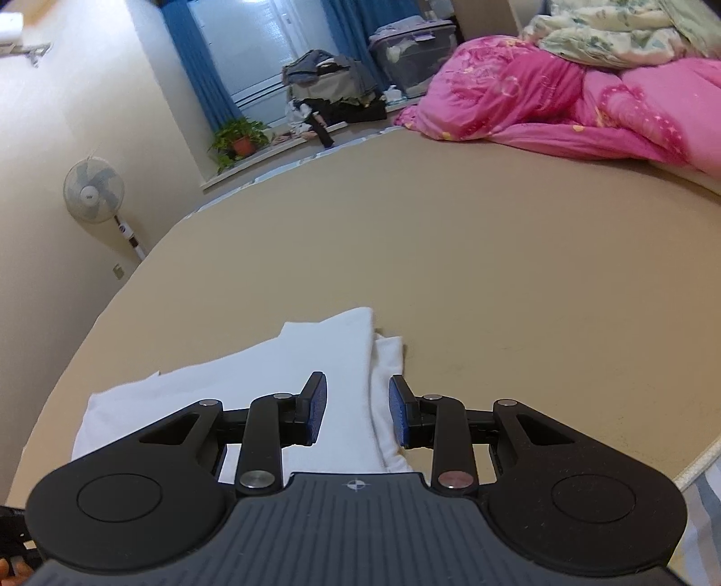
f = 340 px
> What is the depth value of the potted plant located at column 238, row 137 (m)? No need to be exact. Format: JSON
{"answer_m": 2.05}
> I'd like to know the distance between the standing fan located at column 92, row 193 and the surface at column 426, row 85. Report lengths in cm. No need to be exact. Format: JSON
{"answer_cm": 211}
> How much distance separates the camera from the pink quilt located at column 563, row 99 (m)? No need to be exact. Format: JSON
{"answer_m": 0.61}
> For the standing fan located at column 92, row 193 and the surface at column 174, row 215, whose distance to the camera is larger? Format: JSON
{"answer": "surface at column 174, row 215"}
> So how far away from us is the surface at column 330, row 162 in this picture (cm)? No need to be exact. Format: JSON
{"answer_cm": 116}
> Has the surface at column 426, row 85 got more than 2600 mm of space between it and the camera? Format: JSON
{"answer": false}
